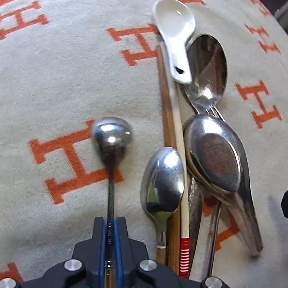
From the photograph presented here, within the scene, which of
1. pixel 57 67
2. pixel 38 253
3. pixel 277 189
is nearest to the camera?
pixel 38 253

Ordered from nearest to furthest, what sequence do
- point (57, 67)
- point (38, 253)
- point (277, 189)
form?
1. point (38, 253)
2. point (57, 67)
3. point (277, 189)

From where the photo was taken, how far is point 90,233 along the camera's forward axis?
11.8 cm

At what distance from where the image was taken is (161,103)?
15.2cm

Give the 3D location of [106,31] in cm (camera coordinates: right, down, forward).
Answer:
(-2.7, -9.6, 15.9)

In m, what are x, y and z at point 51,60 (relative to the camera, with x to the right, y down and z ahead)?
(-0.067, -0.066, 0.141)

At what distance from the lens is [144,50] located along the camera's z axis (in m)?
0.162

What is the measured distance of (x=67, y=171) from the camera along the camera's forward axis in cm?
12.4

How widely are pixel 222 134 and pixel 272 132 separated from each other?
0.087 meters

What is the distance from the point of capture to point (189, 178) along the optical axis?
0.405 feet

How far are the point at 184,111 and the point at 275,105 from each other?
0.119m

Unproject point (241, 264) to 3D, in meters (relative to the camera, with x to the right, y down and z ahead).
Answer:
(0.083, 0.090, 0.136)

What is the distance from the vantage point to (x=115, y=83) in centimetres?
14.8

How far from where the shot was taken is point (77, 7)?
162 mm

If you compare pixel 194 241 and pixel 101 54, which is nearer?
pixel 194 241

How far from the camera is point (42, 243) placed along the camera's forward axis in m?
0.109

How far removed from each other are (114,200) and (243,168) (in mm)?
86

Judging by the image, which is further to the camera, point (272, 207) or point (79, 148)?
point (272, 207)

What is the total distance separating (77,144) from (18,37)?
0.375ft

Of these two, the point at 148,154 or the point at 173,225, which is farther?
the point at 148,154

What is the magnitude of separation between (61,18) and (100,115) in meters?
0.105

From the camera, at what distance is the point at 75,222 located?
117 millimetres

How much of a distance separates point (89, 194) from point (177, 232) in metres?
0.059
